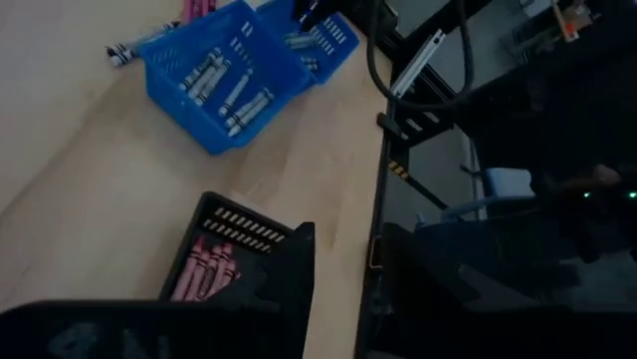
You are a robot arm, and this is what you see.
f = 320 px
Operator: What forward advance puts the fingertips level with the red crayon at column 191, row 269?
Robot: 13.2 centimeters
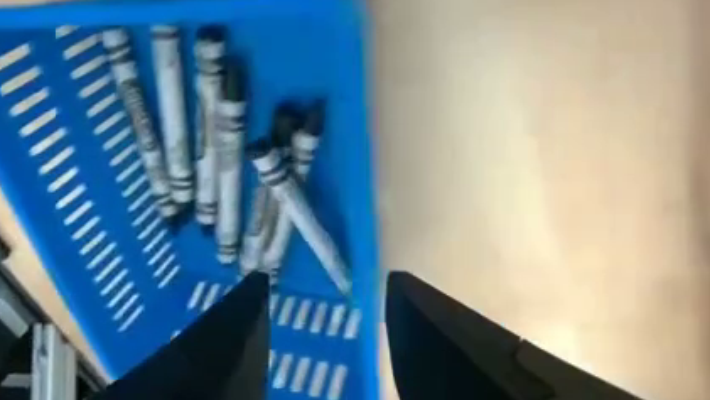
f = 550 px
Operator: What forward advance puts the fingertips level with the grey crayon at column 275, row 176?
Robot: 7.5 centimeters
